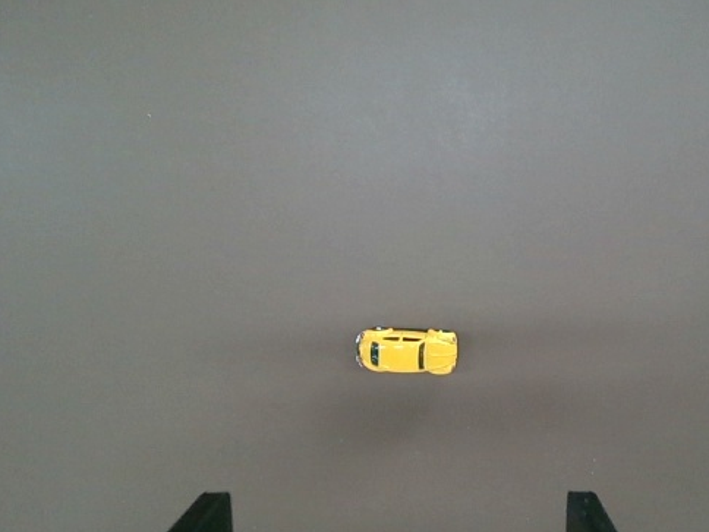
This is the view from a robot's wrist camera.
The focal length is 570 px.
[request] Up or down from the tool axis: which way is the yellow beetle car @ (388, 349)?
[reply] It's down.
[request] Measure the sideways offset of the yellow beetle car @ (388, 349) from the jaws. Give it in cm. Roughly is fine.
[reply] Roughly 4cm left.
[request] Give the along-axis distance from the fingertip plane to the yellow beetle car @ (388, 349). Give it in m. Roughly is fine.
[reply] That'd be 0.43m.
